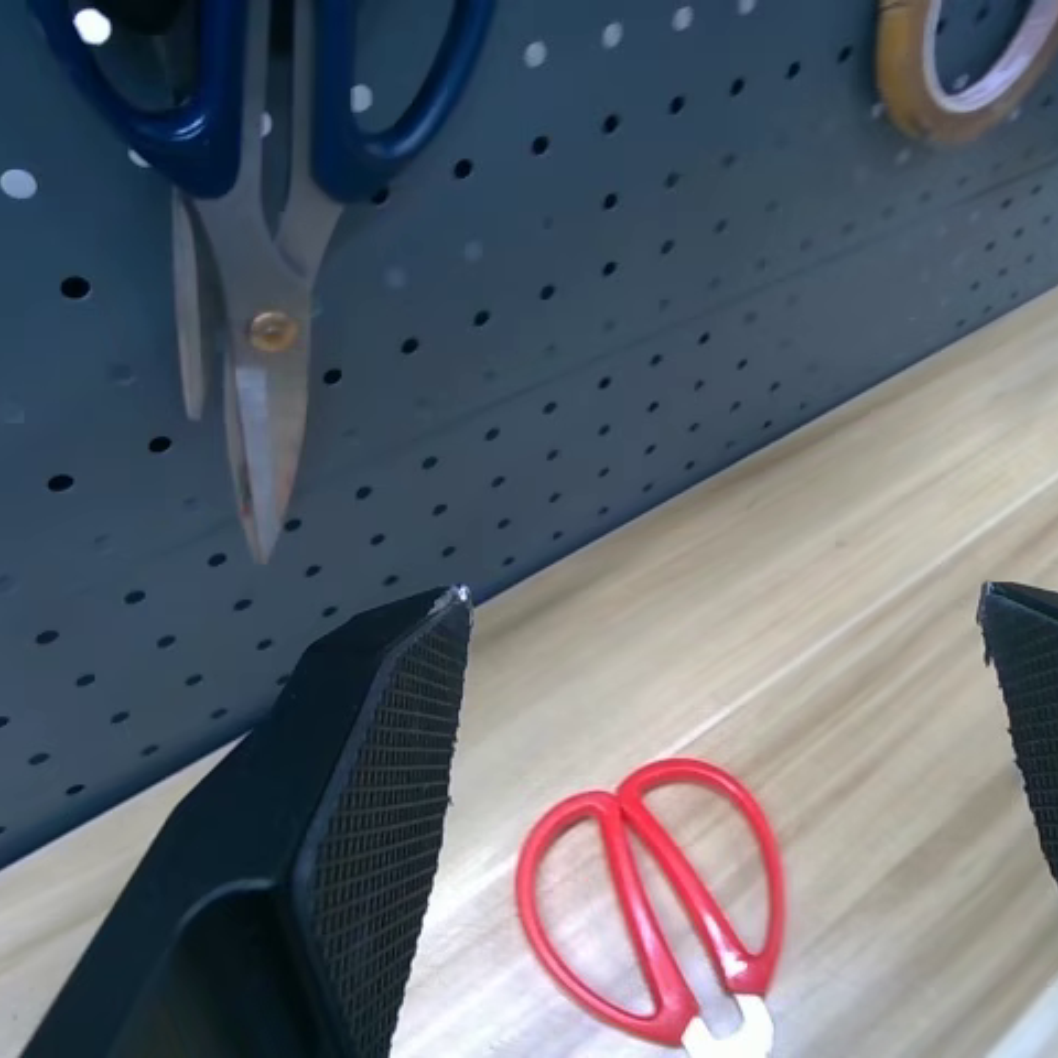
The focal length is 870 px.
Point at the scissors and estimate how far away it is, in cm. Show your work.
Location: (743, 970)
Endpoints: (519, 908), (783, 908)
Size in pixels = 783 - 519 = 264 px
True size ~ 8.7 cm
Depth = focal length * true size / size in pixels = 870 * 8.7 / 264 = 28.7 cm
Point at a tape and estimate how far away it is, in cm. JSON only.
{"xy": [940, 115], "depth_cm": 31.1}
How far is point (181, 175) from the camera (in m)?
0.153
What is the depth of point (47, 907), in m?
0.283
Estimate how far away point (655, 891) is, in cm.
29.3
